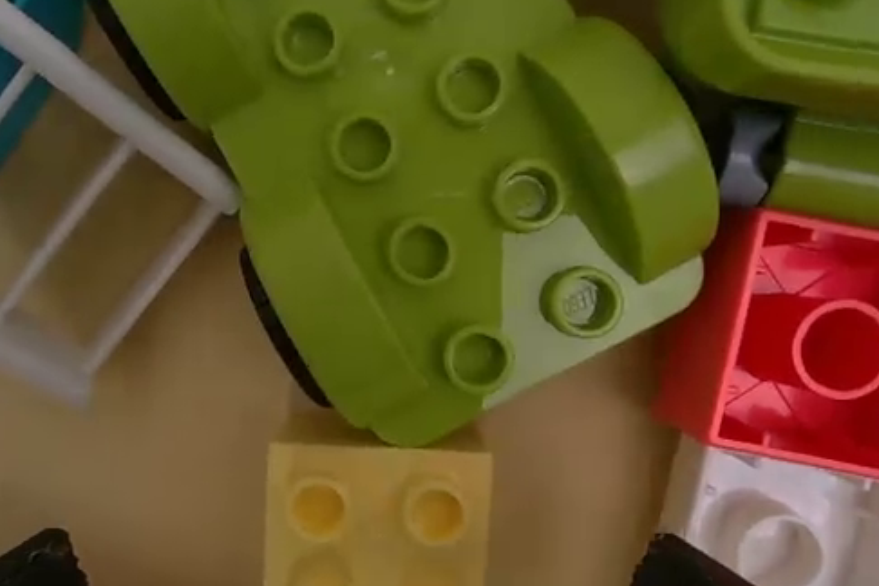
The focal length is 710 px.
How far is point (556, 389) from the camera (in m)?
0.12
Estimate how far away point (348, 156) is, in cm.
10.0
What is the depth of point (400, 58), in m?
0.10
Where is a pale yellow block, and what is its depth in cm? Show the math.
Location: (375, 576)
Opposite edges: (264, 559), (483, 571)
Span in the image = sqrt((483 - 264)**2 + (571 - 559)**2) = 219 px
True span ~ 3.2 cm
Depth = focal length * true span / span in the image = 710 * 3.2 / 219 = 10.4 cm
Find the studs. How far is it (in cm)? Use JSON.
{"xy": [433, 512], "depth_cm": 10.3}
